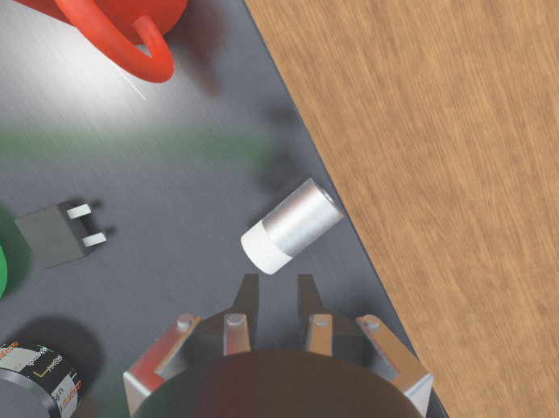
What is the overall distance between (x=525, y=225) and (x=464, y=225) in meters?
0.18

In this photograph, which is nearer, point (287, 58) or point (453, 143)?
point (287, 58)

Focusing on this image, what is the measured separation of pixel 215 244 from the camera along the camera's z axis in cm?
22.4

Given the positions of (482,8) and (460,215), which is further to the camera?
(460,215)

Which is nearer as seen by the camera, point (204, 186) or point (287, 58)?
point (204, 186)

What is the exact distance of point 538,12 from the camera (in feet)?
2.53

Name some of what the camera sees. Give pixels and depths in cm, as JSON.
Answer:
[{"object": "can", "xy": [31, 385], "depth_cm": 22.2}, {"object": "charger", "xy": [59, 234], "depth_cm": 20.8}, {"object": "battery", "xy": [291, 227], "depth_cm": 18.5}]

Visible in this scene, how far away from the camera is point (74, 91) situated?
19.4 cm

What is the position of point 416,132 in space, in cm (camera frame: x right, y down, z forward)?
(38.4, -21.7, 85.9)

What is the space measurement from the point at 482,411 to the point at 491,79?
1.17 metres

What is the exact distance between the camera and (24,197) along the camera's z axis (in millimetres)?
215

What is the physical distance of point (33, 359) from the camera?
0.23 m

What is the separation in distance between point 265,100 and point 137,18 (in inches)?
3.14

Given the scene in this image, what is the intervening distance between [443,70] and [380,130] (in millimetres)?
218

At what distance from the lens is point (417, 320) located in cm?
103.9

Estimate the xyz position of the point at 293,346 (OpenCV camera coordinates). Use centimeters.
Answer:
(1.1, 11.3, 24.9)

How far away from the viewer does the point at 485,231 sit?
0.94 metres

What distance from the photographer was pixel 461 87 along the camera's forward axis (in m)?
0.82
